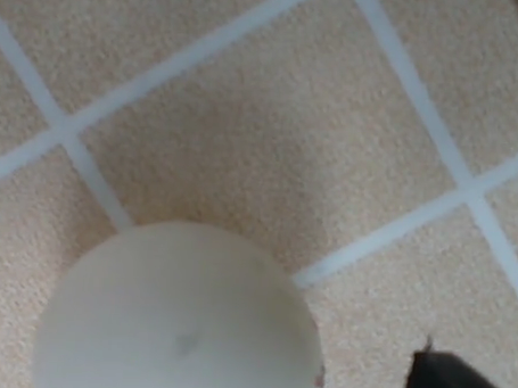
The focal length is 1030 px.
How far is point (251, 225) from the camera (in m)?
0.152
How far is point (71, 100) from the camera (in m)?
0.147
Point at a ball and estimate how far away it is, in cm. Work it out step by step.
Location: (180, 360)
Edges: (33, 372), (322, 372)
Size in pixels = 322 − 33 = 289 px
Actual size ≈ 3.6 cm
Depth = focal length × actual size ÷ size in pixels = 1030 × 3.6 ÷ 289 = 12.8 cm
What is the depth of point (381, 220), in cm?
15.2
